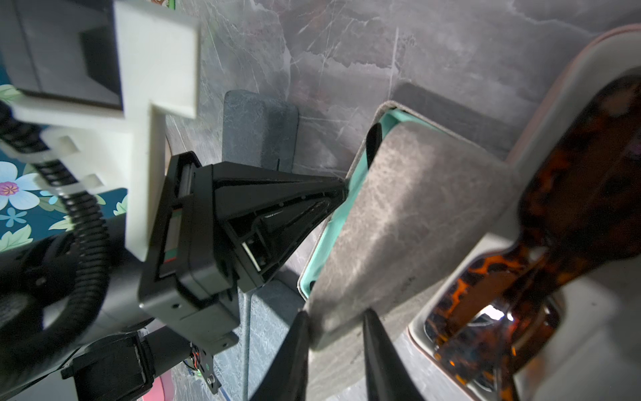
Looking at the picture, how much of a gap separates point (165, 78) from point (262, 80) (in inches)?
6.30

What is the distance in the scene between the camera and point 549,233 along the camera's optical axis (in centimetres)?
9.9

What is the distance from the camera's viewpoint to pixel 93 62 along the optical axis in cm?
6.0

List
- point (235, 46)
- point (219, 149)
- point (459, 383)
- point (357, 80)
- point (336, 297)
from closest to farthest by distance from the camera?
point (336, 297) < point (459, 383) < point (357, 80) < point (235, 46) < point (219, 149)

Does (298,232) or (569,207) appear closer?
(569,207)

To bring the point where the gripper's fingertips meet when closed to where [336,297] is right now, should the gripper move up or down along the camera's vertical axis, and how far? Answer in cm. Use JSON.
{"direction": "up", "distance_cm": 1.7}

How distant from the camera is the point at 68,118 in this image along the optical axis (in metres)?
0.062

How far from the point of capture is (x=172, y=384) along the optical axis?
0.523 m

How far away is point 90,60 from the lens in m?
0.060

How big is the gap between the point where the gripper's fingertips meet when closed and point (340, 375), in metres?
0.041

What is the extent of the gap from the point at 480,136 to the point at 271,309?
0.195 m

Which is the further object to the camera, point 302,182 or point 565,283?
point 302,182

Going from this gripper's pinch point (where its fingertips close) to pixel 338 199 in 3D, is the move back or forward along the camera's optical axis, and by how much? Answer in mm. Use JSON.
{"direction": "forward", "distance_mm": 49}

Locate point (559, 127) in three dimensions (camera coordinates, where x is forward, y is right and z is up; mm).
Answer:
(99, 103, 29)

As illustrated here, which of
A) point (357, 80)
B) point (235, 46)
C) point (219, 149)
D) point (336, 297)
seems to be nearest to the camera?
point (336, 297)

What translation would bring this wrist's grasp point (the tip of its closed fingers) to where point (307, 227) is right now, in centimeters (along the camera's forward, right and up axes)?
(4.9, -1.3, 3.3)

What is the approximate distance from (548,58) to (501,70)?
0.017 meters

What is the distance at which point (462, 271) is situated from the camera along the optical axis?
0.126m

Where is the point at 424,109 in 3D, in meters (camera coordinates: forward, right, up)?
(0.132, 0.057, 0.048)

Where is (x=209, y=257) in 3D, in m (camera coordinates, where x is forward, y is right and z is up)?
(0.091, -0.047, -0.023)

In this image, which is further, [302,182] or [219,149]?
[219,149]

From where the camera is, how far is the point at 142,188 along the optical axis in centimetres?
8.2

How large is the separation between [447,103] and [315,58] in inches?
4.09

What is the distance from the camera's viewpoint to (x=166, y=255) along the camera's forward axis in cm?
9.2

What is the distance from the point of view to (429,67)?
0.127 m

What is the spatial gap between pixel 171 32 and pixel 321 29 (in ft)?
0.424

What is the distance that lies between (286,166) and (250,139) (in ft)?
0.119
